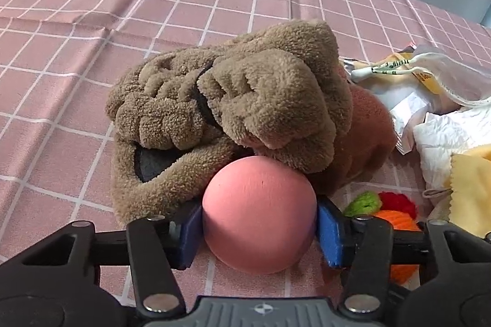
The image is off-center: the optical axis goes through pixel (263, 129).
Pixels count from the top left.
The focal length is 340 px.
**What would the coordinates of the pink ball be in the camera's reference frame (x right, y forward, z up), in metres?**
(-0.002, 0.123, -0.030)

